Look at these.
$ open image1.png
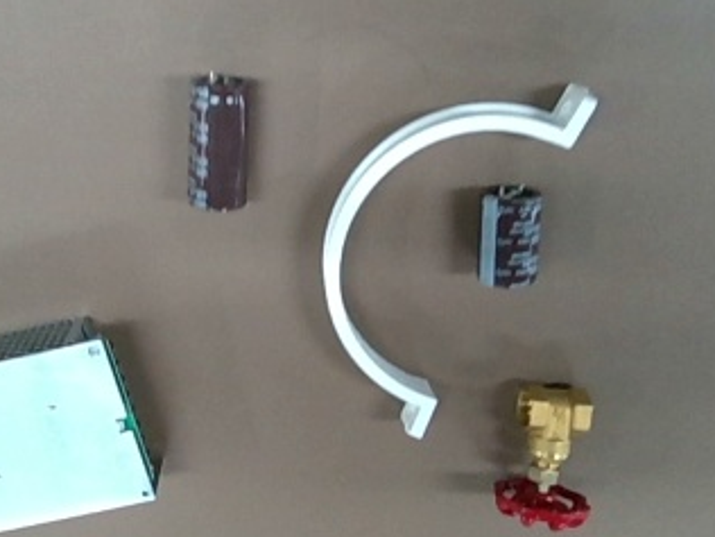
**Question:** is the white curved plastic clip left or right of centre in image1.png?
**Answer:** right

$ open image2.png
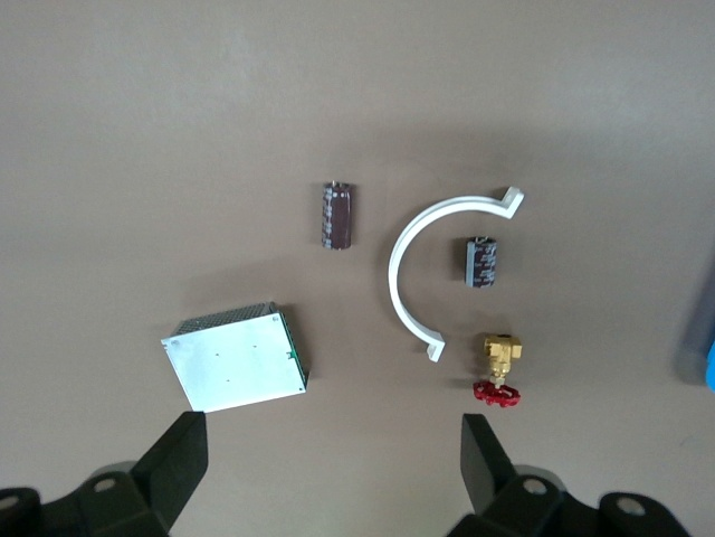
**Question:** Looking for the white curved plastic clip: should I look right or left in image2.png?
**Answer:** right

